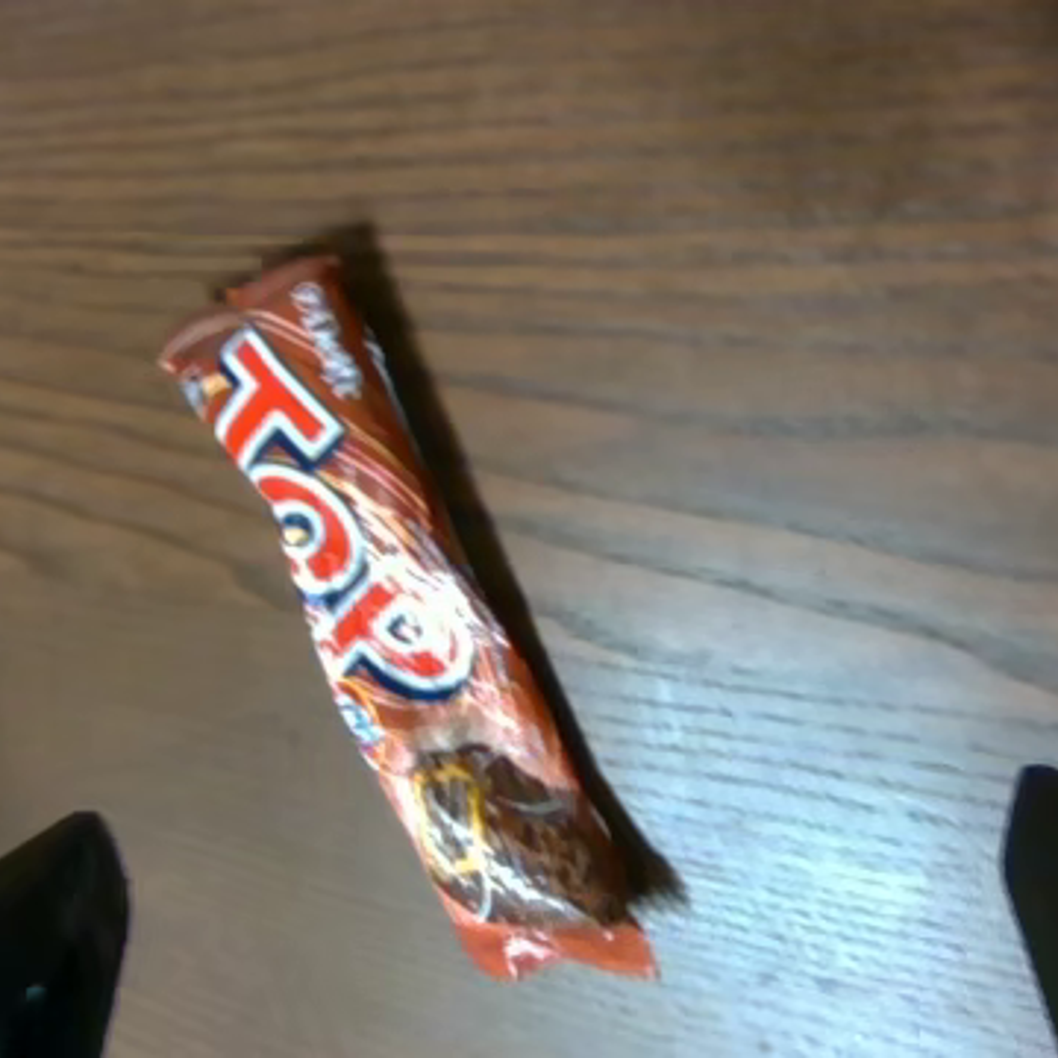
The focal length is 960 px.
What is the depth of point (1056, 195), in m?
0.157
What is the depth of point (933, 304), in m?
0.168
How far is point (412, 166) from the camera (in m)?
0.202
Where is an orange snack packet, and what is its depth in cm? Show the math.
Location: (271, 357)
Edge pixels: (238, 289), (558, 960)
Span in the image = √((558 - 238)² + (960 - 289)²) = 743 px
True span ≈ 16.7 cm
Depth = focal length × true span / span in the image = 960 × 16.7 / 743 = 21.6 cm
